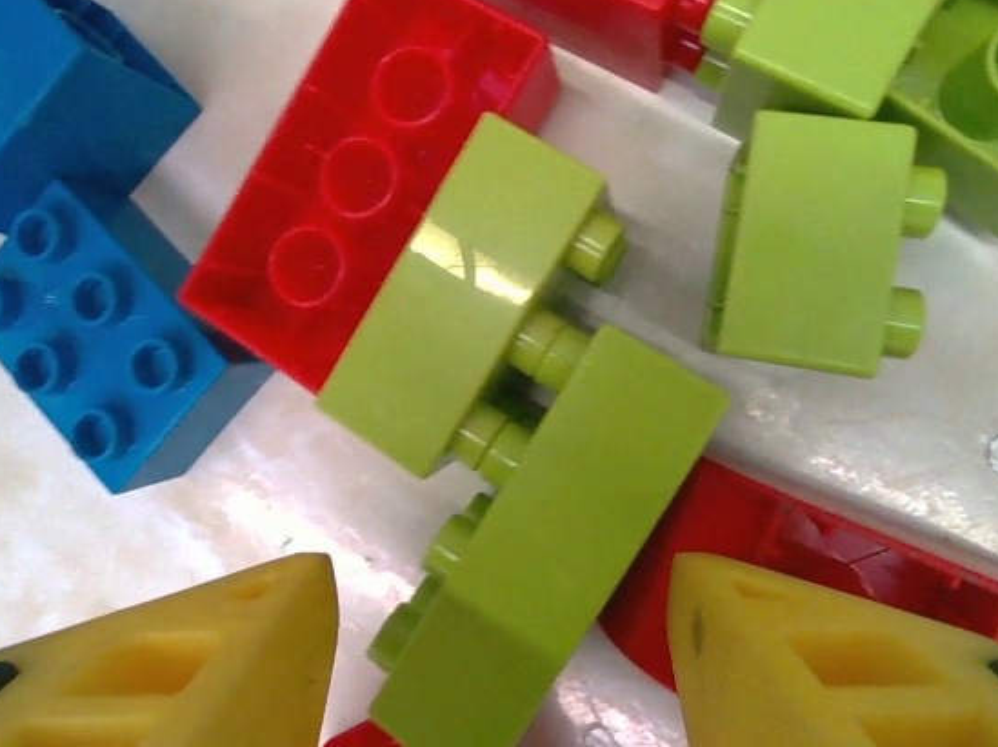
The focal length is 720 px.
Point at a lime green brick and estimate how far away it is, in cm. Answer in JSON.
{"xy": [553, 511], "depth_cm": 9.5}
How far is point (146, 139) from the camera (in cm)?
13.4
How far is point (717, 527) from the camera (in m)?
0.099
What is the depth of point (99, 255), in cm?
12.2
